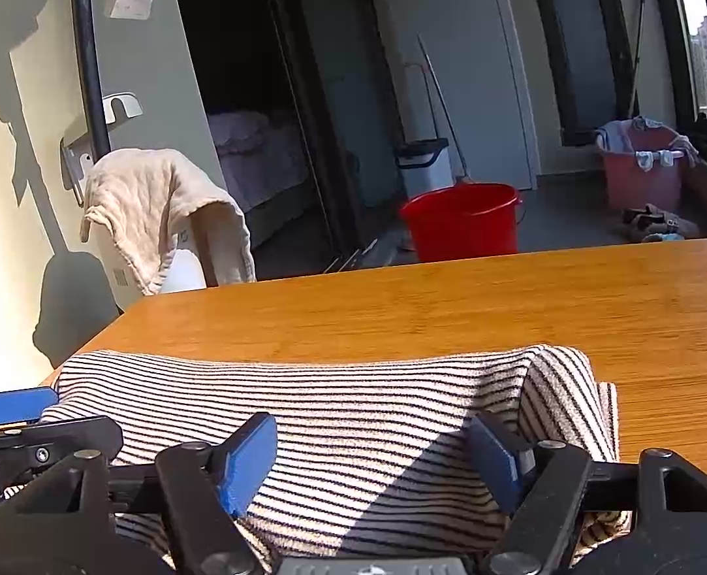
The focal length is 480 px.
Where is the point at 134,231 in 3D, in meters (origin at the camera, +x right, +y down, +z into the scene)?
(-0.256, -0.067, 0.530)

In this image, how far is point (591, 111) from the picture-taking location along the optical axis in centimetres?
219.0

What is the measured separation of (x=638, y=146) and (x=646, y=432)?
2.134 meters

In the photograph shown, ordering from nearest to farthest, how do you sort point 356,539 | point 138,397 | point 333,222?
point 356,539
point 138,397
point 333,222

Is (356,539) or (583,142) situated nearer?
(356,539)

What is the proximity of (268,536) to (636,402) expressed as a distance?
0.560 ft

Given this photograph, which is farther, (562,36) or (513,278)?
(562,36)

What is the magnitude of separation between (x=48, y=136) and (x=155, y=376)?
0.651 metres

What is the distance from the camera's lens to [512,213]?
123.4 cm

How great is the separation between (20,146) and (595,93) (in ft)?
8.037

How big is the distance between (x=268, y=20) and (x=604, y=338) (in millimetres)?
1779

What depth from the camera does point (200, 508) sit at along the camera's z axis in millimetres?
69

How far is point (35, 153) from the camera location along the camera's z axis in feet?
2.078

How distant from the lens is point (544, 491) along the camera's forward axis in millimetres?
72

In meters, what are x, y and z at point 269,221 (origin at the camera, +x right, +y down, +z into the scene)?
(-0.415, -0.330, 2.397)

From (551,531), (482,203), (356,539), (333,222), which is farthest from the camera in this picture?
(333,222)

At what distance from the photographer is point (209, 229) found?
2.038ft

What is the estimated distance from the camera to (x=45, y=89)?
0.638m

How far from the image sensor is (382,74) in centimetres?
243.4

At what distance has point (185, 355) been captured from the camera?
14.37 inches

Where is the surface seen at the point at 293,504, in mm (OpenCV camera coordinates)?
(-20, 69, 146)

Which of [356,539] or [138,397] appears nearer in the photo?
[356,539]

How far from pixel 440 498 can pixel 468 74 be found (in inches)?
98.37
